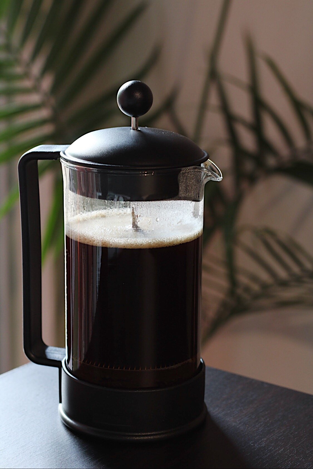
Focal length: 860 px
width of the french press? around 122 millimetres
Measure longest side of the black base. around 103 millimetres
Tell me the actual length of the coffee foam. around 92 millimetres
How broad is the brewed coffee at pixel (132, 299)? around 91 millimetres
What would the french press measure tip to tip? around 242 millimetres
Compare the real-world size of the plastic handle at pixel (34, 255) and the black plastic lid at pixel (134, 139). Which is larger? the plastic handle
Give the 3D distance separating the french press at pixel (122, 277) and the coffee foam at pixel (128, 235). around 29 millimetres
